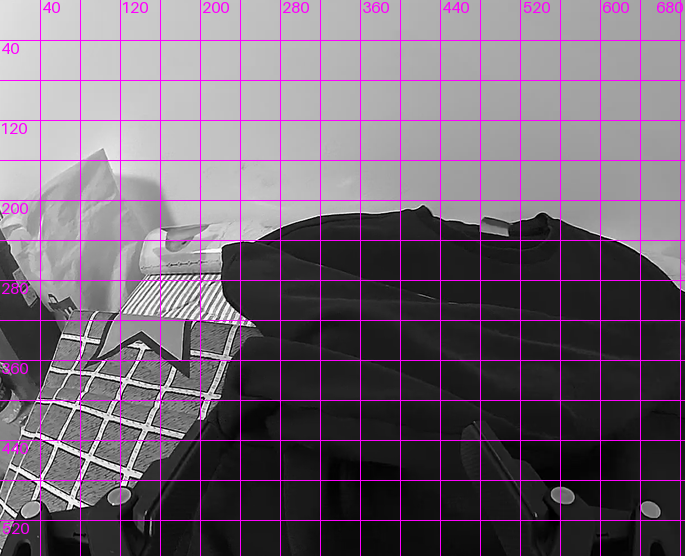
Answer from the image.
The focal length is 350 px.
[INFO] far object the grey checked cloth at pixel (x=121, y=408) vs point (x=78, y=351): point (x=78, y=351)
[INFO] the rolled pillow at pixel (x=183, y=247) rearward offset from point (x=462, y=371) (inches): 6.0
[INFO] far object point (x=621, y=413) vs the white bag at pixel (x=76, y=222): white bag at pixel (x=76, y=222)
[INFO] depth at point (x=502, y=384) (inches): 8.4
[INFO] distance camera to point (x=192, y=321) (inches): 11.8
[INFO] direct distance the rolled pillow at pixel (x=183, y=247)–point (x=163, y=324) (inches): 4.4
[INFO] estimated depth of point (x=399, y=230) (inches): 13.9
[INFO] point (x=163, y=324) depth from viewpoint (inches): 11.6
